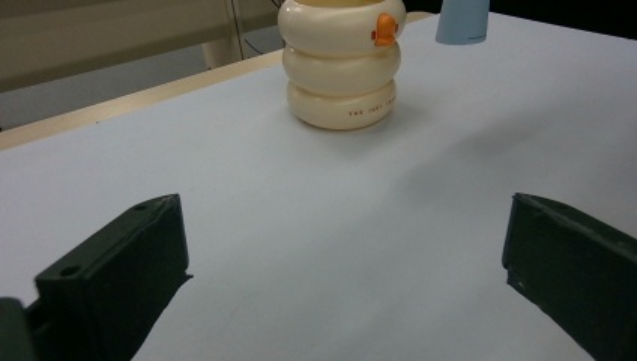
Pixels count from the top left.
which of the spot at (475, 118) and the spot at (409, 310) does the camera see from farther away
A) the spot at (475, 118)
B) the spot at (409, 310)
A

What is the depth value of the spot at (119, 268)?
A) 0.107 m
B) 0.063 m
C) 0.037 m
B

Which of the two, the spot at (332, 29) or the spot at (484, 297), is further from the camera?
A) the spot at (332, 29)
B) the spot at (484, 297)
A

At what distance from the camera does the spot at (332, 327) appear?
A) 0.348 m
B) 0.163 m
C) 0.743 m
B

